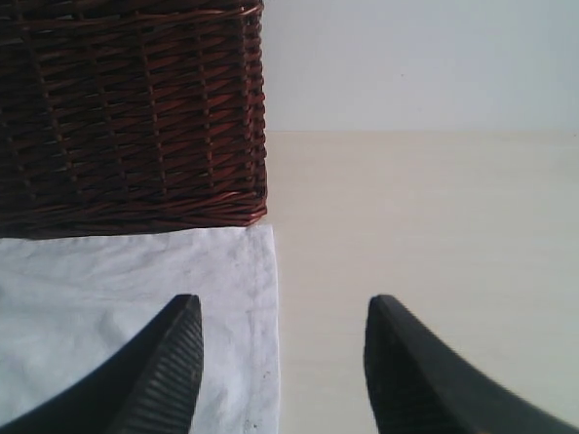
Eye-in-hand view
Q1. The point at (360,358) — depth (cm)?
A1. 34.8

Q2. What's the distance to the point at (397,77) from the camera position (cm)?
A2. 63.2

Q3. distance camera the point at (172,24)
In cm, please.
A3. 37.3

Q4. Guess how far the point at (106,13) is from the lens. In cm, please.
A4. 36.2

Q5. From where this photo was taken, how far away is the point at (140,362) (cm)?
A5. 8.4

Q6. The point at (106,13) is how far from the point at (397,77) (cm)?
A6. 39.1

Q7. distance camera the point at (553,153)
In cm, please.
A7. 60.5

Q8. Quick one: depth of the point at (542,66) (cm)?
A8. 61.1

